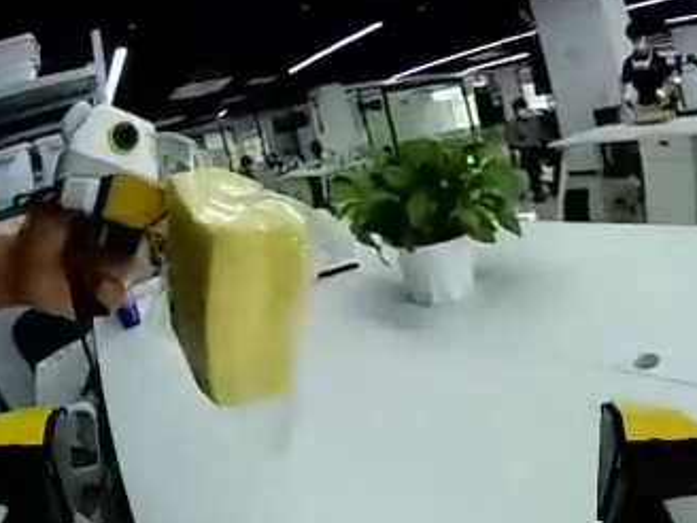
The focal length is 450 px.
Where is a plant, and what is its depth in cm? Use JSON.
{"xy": [432, 192], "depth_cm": 76.7}
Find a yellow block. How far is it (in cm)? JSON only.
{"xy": [239, 260], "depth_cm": 14.6}
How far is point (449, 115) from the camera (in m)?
5.492
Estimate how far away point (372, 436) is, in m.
0.496
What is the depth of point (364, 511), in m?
0.373
